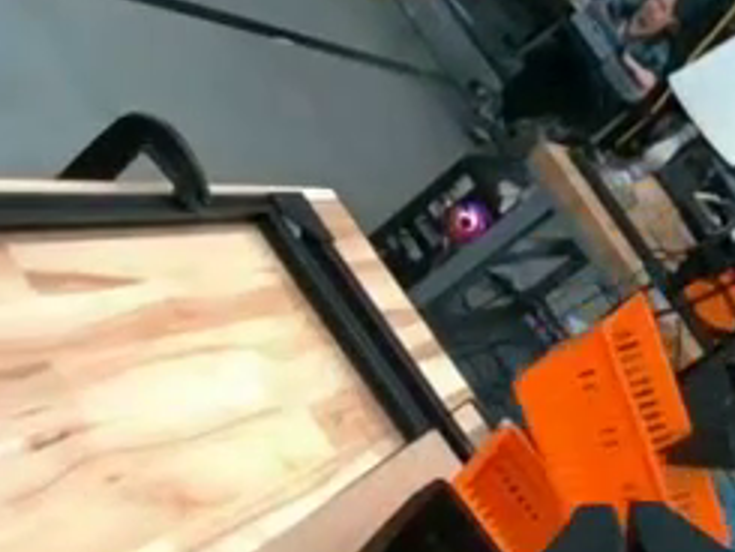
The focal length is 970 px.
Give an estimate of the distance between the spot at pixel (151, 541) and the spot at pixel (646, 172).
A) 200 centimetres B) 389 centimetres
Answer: A
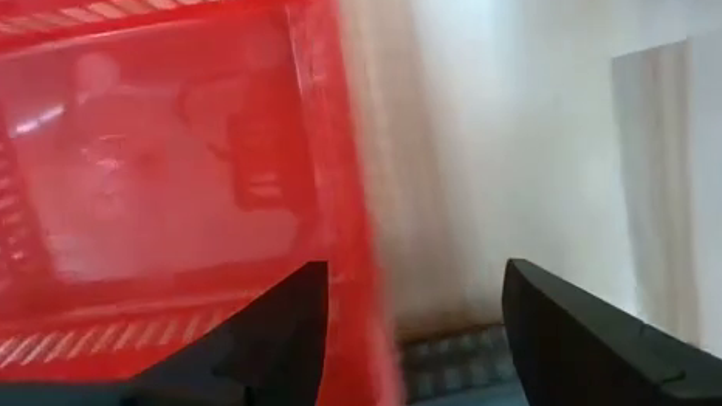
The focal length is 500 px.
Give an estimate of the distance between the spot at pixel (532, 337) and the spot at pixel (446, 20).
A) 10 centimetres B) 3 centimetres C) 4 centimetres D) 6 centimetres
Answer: A
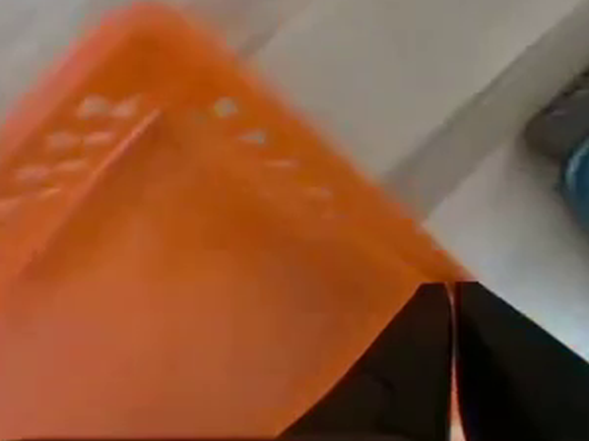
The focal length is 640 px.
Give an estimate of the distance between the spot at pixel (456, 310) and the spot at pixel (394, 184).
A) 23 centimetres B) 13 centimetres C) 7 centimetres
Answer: C
